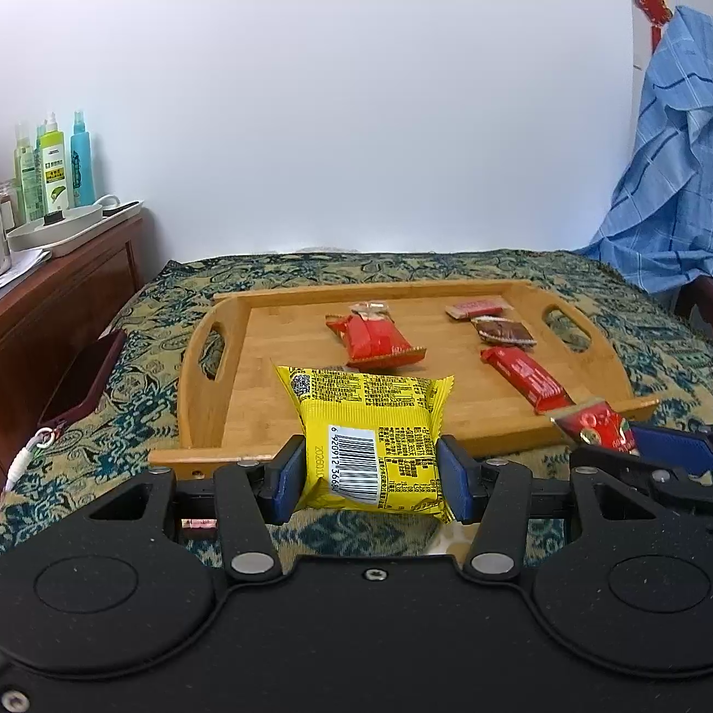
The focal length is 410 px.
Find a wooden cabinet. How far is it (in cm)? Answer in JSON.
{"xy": [37, 329], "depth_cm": 32.8}
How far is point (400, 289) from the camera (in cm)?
46.1
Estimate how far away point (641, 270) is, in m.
0.709
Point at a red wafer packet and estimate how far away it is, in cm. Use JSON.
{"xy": [372, 340], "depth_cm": 32.3}
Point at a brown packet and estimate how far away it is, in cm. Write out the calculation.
Position in the image: (503, 332)
Opposite edges: (475, 328), (531, 334)
Span in the image = √((531 - 475)² + (334 - 328)²) = 56 px
Physical span ≈ 5.5 cm
Distance from the camera = focal length · physical span / span in the image = 410 · 5.5 / 56 = 40.3 cm
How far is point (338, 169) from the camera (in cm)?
68.5
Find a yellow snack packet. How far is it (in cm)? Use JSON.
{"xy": [372, 434], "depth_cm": 14.9}
